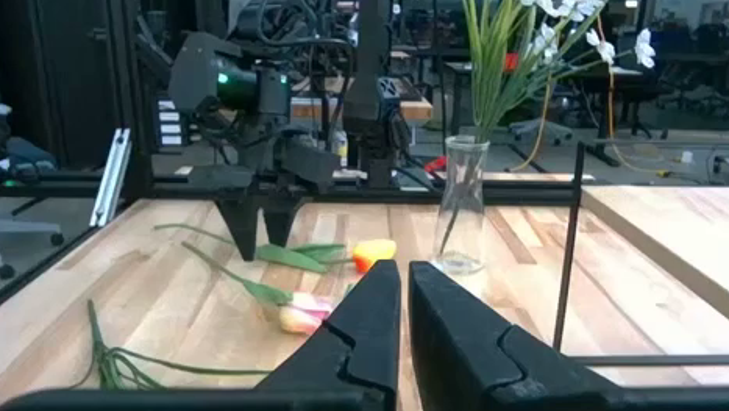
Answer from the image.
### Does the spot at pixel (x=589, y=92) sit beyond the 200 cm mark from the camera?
yes

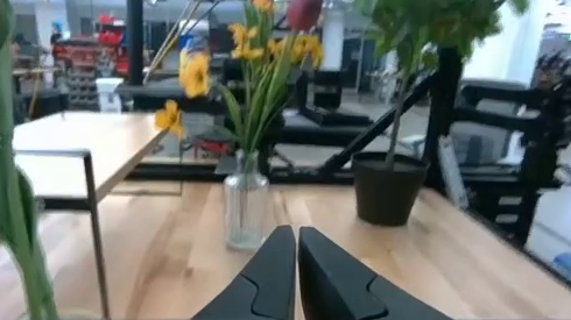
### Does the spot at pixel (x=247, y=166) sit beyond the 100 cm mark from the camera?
no

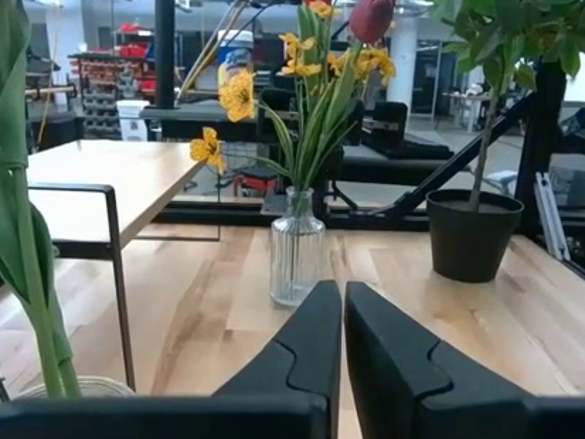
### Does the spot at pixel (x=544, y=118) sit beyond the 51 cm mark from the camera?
yes

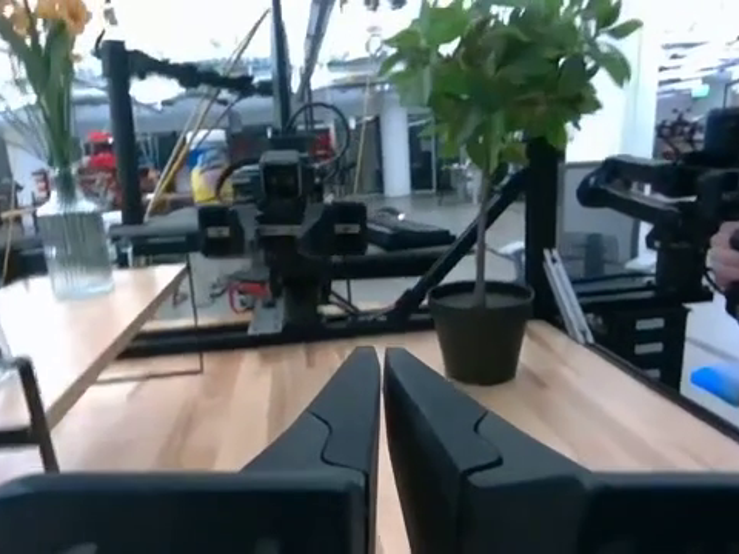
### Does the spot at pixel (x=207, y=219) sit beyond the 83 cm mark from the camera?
no

